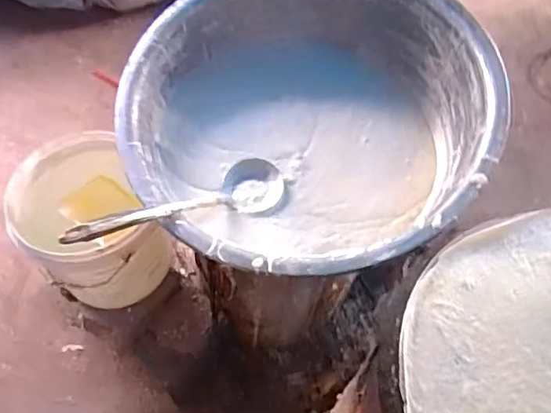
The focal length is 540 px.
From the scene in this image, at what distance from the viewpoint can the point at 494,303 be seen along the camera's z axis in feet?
1.681

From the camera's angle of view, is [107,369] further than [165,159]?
Yes

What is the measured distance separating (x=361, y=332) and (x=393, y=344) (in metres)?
0.768

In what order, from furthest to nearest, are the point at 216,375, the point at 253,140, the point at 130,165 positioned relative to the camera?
the point at 216,375 → the point at 253,140 → the point at 130,165

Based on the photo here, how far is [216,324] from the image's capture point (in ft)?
3.617

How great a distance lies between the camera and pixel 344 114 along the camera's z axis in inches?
35.12

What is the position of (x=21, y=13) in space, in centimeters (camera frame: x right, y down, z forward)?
(-88.8, -67.4, 186.0)

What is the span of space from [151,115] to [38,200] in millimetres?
322

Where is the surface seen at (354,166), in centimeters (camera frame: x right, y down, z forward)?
(12.4, -6.4, 85.3)

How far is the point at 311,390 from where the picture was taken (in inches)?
48.77

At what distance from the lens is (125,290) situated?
101.1cm

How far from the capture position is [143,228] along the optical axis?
0.911 metres

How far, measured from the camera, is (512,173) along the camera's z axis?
176.5 cm

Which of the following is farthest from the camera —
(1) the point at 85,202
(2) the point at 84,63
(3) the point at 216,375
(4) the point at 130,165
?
(2) the point at 84,63

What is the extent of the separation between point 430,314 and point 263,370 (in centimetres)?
82.5

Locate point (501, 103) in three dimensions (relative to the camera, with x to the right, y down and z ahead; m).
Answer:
(0.300, -0.138, 0.717)

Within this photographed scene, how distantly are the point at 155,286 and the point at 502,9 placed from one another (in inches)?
58.34

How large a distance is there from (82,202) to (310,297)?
0.458 meters

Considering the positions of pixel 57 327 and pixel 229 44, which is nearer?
pixel 229 44

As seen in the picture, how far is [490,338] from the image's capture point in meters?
0.493

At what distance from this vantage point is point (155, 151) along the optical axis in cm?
83.0

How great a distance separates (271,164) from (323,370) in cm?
58.8

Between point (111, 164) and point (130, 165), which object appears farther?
point (111, 164)
